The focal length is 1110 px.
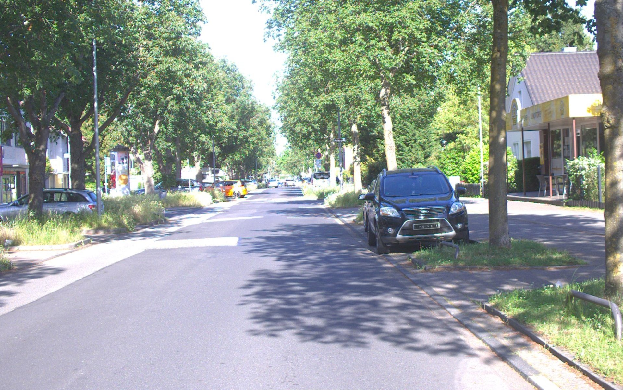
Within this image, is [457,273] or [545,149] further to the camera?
[545,149]

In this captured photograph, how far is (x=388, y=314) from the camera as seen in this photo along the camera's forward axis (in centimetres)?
1241

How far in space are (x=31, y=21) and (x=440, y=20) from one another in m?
13.7

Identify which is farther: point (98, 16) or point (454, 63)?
point (454, 63)

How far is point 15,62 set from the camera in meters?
29.8

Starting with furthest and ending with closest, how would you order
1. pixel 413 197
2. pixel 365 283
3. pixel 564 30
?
pixel 413 197
pixel 564 30
pixel 365 283

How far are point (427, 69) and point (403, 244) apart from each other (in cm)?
1906

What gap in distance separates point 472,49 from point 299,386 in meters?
27.7

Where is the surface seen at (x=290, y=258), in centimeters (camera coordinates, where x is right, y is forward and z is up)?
(-35, 2043, -123)

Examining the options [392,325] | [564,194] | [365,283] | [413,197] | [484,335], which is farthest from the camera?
[564,194]

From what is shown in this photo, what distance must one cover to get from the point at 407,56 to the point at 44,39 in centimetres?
1132

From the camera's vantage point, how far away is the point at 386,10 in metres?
34.1

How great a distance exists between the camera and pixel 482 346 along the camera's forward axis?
10.1 meters

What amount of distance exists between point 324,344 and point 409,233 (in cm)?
1151

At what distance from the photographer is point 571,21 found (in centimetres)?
2075

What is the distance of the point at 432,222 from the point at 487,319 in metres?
9.72

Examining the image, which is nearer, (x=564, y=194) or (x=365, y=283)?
(x=365, y=283)

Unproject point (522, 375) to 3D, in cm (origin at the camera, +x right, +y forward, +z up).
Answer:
(166, 864, -142)

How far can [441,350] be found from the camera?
32.0 ft

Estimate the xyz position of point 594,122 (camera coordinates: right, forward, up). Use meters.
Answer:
(10.48, 40.81, 2.51)

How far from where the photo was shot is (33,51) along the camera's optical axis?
29.5 meters

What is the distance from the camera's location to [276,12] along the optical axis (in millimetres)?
34868

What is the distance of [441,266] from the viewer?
1729 cm
